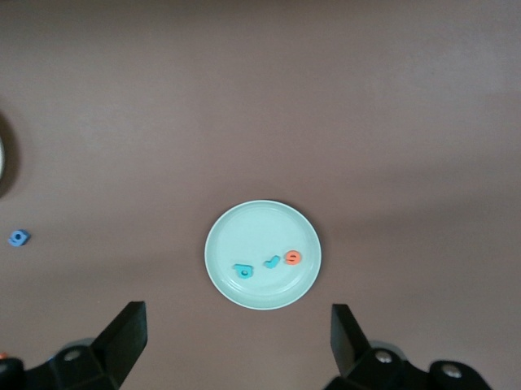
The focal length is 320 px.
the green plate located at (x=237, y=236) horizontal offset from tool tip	left 3 cm
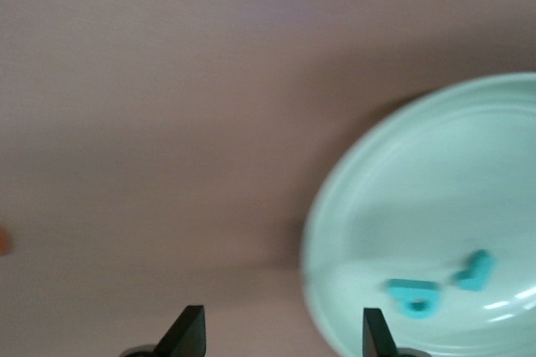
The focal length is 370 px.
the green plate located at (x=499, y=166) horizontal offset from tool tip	right 11 cm
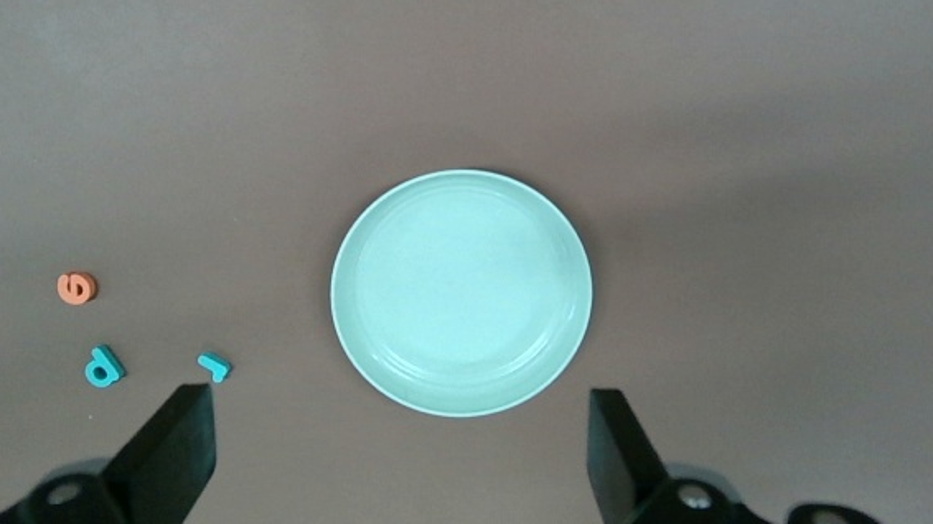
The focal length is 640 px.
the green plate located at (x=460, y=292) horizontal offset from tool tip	right 2 cm
